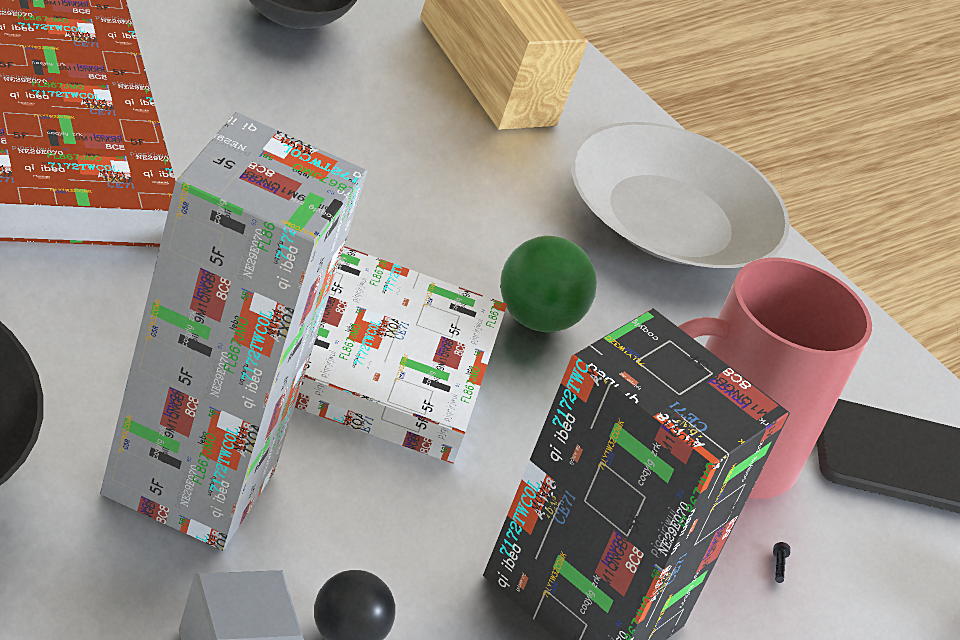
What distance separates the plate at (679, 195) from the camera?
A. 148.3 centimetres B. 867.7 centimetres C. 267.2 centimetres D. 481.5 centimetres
A.
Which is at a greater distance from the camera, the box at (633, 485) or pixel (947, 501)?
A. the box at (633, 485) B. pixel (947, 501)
B.
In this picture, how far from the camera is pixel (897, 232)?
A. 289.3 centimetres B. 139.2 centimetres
A.
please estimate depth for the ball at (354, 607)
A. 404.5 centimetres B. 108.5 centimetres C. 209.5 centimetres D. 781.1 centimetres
B.
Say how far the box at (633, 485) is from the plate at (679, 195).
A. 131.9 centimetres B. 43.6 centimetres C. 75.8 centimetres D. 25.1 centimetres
B.
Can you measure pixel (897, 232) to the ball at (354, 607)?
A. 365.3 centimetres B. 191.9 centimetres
B.
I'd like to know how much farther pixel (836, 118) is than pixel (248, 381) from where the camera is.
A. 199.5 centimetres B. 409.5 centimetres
A.
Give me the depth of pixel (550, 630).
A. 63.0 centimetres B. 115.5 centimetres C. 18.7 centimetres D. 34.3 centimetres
B.
